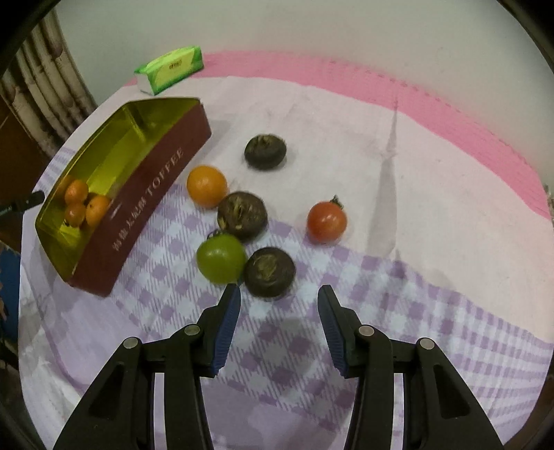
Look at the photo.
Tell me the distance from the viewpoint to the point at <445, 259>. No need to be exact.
6 inches.
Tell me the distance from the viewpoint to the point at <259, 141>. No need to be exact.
8 inches.
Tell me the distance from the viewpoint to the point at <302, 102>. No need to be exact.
10 inches.
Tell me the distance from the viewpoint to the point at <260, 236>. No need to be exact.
7 inches.
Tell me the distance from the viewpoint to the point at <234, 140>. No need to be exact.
9 inches.
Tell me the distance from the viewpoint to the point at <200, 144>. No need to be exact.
9 inches.
